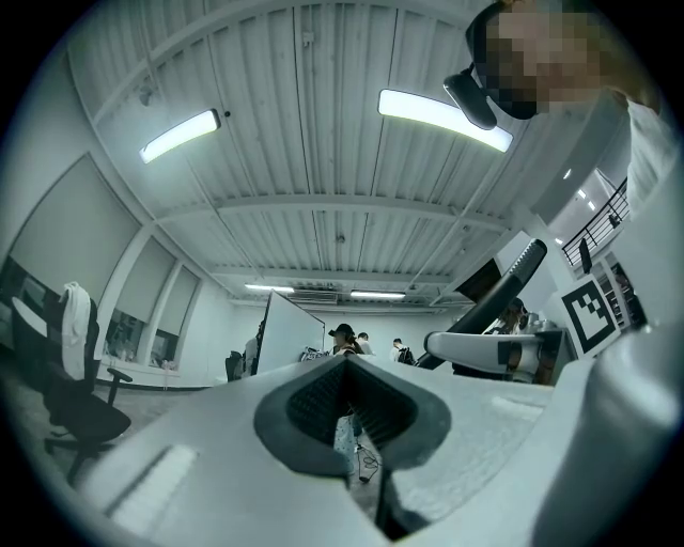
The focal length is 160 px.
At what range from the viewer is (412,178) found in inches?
60.26

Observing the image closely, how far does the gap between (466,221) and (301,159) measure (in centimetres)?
206.8

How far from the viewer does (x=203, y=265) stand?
286.0 centimetres

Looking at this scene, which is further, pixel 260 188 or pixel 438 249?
pixel 438 249

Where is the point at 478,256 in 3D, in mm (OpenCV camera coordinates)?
(2302, -286, 2290)

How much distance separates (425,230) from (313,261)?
196.7cm

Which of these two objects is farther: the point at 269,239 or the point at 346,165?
the point at 269,239

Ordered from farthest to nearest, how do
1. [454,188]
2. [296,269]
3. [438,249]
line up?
[296,269] > [438,249] > [454,188]

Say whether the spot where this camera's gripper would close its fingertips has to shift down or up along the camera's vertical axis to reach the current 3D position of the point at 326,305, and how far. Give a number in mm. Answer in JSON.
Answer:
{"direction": "down", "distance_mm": 747}

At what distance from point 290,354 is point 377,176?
6.489ft

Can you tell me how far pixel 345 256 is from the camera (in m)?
2.813

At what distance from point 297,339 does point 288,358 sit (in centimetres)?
23.8

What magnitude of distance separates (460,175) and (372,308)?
11.036 feet

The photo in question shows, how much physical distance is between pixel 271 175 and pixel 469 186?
7.505 feet

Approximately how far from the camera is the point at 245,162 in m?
1.365

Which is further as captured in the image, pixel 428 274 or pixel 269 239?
pixel 428 274

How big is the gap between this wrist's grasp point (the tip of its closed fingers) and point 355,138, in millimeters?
1697

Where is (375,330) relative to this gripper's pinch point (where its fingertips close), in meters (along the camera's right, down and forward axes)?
(0.817, 1.437, 3.909)

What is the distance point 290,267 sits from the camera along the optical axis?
10.408 ft

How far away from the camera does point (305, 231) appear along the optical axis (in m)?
2.301

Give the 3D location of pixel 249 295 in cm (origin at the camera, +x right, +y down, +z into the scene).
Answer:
(-269.3, 62.5, 419.8)

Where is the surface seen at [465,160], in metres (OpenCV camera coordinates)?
(1.268, -1.182, 1.237)

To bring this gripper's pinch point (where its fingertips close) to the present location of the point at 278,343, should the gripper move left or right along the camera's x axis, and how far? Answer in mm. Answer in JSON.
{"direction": "left", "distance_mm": 556}

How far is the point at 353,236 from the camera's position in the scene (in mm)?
2378

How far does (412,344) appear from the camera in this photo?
3840 mm

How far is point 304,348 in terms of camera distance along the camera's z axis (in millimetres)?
1586

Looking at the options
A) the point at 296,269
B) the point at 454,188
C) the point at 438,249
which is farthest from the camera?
the point at 296,269
